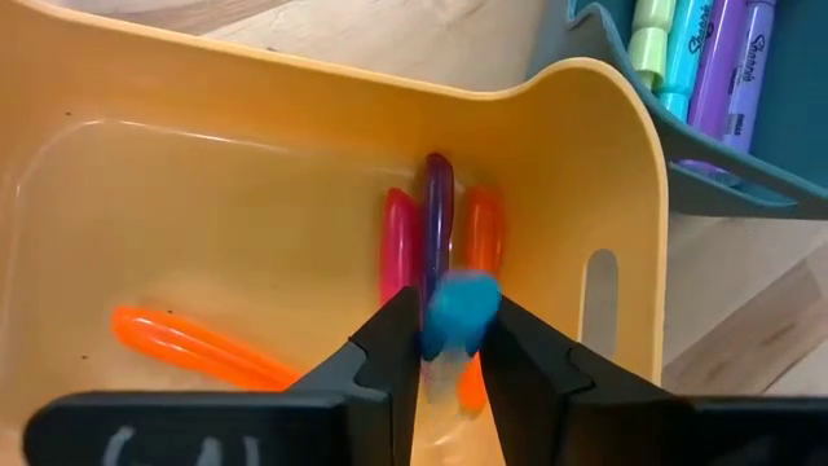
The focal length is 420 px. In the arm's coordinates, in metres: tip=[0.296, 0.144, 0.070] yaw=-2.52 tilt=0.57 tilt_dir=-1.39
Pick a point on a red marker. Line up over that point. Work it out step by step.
Red marker: at (397, 246)
Where the gripper would land: (401, 307)
Gap right in the picture ≈ -0.005 m
Gap up in the picture ≈ 0.023 m
Picture right, in the arm's axes = (cos(yaw), sin(yaw)) = (cos(-2.52), sin(-2.52)) = (-0.813, -0.582)
Picture up, in the arm's axes = (-sin(yaw), cos(yaw)) = (0.582, -0.813)
Move = gap right * picture right + gap up * picture up = -0.005 * (-0.813, -0.582) + 0.023 * (0.582, -0.813) = (0.017, -0.016) m
Goal = tip + move = (0.296, 0.144) + (0.017, -0.016) = (0.313, 0.128) m
Length of the move = sqrt(0.017^2 + (-0.016)^2) = 0.023 m
Lined up already (within 0.02 m)? 0.023 >= 0.02, so no
